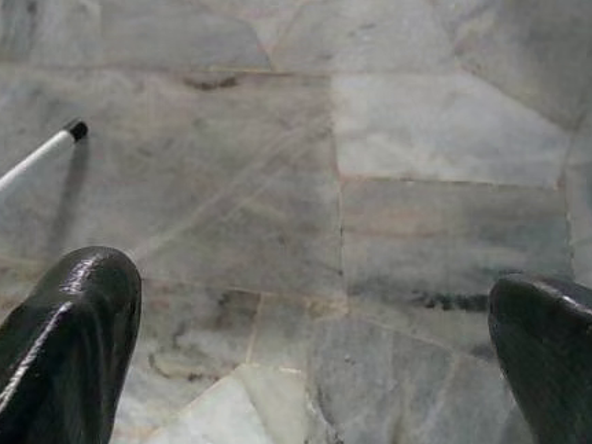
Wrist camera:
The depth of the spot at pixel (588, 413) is 73 mm.
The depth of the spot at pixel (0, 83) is 867 mm.
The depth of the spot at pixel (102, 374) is 78 mm.
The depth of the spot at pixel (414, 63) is 752 mm.
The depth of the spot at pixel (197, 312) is 707 mm.
